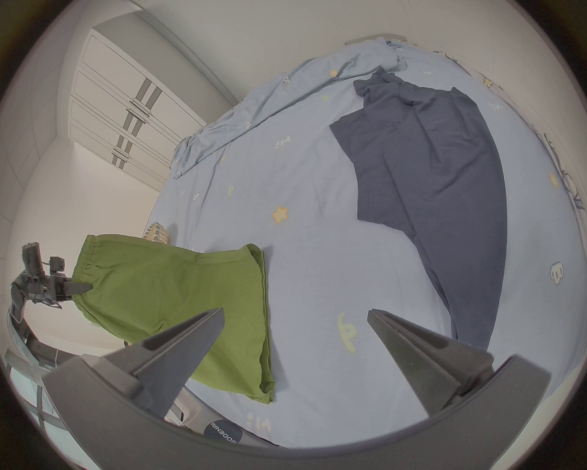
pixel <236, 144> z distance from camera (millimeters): 568
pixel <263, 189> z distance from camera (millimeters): 364
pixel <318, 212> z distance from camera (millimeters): 270
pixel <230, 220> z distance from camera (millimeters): 382
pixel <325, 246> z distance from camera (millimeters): 241
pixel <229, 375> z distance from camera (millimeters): 205
